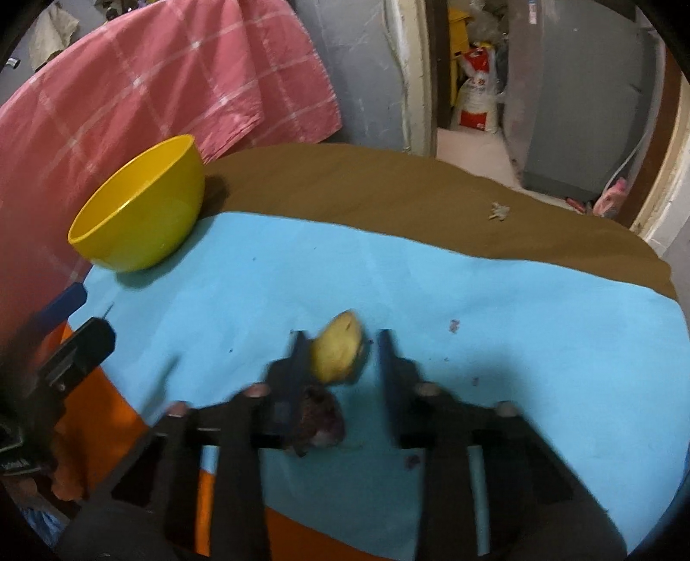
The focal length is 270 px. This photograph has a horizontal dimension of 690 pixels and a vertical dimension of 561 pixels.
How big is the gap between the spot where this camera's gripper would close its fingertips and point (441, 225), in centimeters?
8.3

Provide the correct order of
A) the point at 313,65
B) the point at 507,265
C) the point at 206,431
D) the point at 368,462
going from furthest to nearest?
the point at 313,65 → the point at 507,265 → the point at 368,462 → the point at 206,431

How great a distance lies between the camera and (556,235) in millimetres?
111

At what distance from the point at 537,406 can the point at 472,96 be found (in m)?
1.452

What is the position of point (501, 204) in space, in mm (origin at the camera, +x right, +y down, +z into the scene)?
(93, -41, 129)

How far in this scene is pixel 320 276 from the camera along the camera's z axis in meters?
0.135

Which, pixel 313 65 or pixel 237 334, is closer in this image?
pixel 237 334

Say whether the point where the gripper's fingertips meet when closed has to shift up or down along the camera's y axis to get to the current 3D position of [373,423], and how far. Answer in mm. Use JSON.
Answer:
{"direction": "down", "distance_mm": 25}

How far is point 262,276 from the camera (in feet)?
0.465

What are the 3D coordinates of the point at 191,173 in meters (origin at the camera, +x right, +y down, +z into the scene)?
(-0.107, -0.073, 0.159)

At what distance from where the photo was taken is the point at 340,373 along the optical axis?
10.4 centimetres

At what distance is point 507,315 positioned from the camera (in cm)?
10.2

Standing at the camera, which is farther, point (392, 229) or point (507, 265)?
point (392, 229)

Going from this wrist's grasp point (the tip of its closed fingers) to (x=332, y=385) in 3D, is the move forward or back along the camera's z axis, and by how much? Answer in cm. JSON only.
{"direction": "back", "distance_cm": 2.1}

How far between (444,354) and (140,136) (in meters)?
0.356

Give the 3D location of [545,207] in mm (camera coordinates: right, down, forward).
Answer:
(129, -42, 125)

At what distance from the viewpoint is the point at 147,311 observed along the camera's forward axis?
14.7 centimetres

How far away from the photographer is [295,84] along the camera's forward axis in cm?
38.9

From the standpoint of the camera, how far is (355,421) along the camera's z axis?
0.322 feet

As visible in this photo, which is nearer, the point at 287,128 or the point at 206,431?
the point at 206,431

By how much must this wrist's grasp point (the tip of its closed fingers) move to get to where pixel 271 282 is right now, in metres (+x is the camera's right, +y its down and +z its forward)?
(-0.038, -0.032, 0.009)

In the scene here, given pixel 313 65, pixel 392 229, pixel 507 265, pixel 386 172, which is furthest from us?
pixel 313 65

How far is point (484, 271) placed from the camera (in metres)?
0.115

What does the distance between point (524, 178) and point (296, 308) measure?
41.50 inches

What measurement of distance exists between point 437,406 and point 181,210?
18.9 centimetres

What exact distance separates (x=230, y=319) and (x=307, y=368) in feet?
0.193

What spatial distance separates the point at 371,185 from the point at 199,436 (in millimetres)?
158
